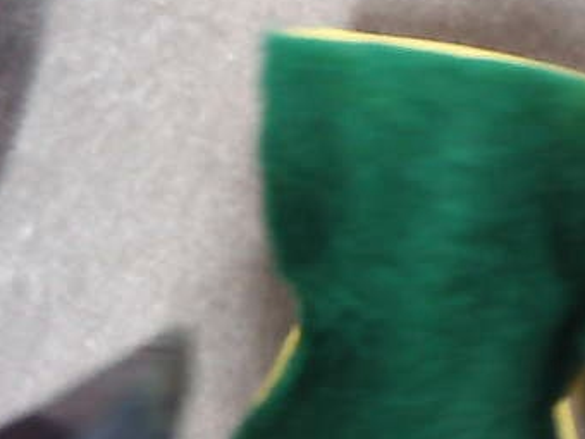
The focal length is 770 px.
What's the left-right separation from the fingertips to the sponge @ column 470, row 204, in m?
0.014 m right to line up with the sponge @ column 470, row 204.

